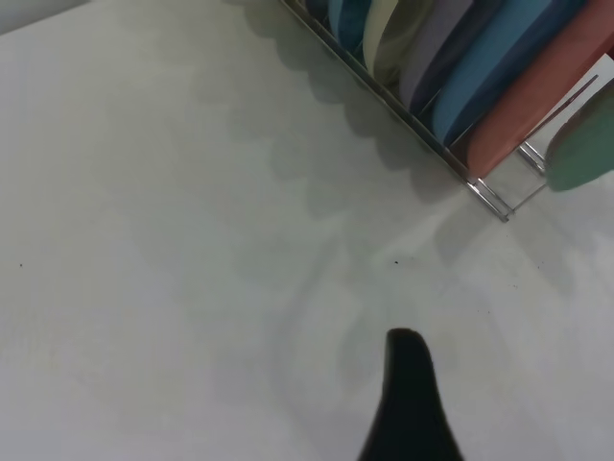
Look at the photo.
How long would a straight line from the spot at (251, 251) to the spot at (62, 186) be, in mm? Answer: Looks like 115 millimetres.
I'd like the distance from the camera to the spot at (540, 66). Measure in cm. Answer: Depth: 33.7 centimetres.
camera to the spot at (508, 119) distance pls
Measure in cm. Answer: About 37.1 centimetres from the camera.
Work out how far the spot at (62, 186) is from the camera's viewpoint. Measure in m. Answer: It's 0.339 metres away.
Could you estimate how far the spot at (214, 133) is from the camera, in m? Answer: I'd estimate 0.401 metres.
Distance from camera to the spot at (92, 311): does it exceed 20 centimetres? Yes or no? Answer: yes
